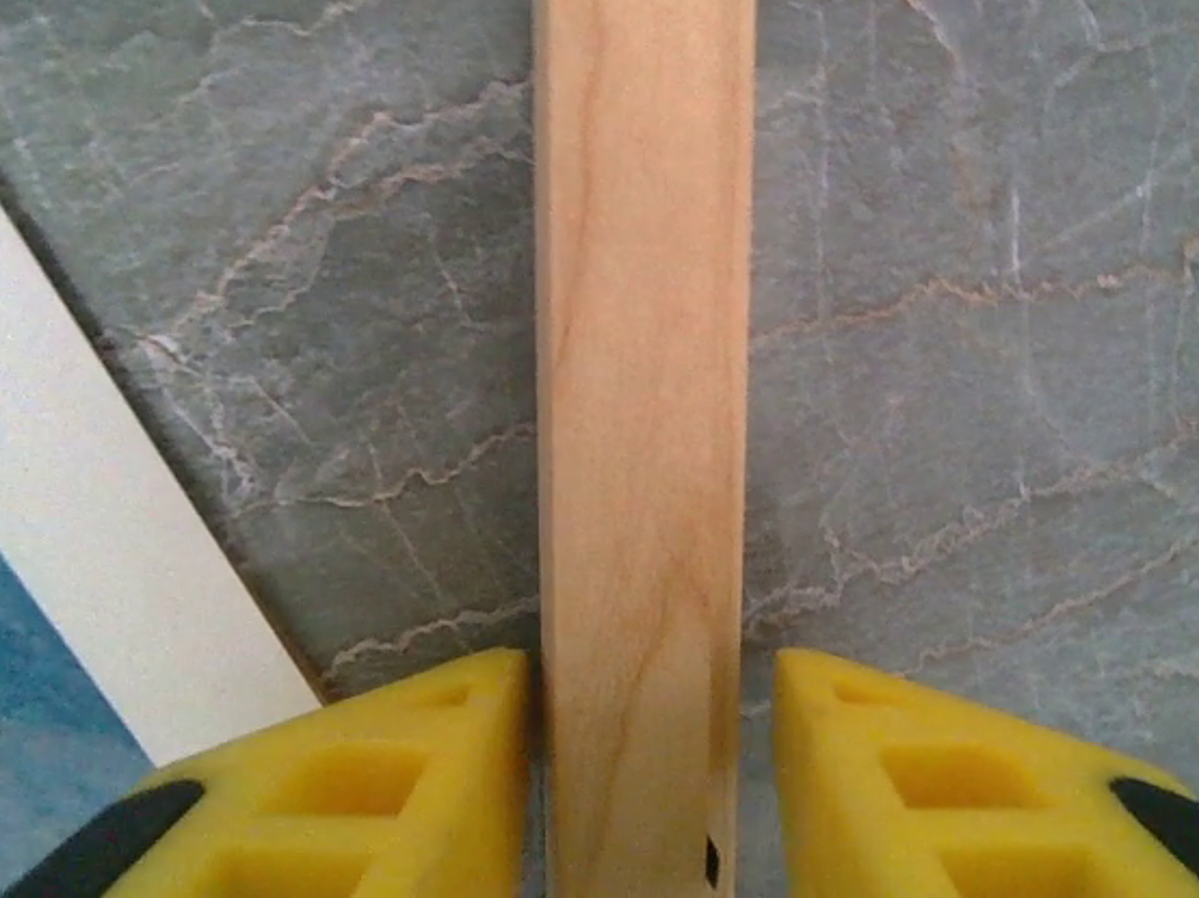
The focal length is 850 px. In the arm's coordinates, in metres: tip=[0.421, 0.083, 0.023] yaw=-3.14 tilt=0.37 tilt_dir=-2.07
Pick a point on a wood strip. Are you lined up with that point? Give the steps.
Wood strip: at (59, 470)
Where the gripper would land: (655, 689)
Gap right in the image ≈ -0.059 m
Gap up in the image ≈ 0.027 m
Image right, in the arm's axes = (cos(yaw), sin(yaw)) = (cos(-3.14), sin(-3.14)) = (-1.000, -0.002)
Image up, in the arm's axes = (-sin(yaw), cos(yaw)) = (0.002, -1.000)
Move = gap right * image right + gap up * image up = -0.059 * (-1.000, -0.002) + 0.027 * (0.002, -1.000) = (0.059, -0.027) m
Target = tip + move = (0.421, 0.083) + (0.059, -0.027) = (0.480, 0.056) m
Length of the move = sqrt(0.059^2 + (-0.027)^2) = 0.065 m
Lined up (within 0.02 m)? 0.065 >= 0.02, so no
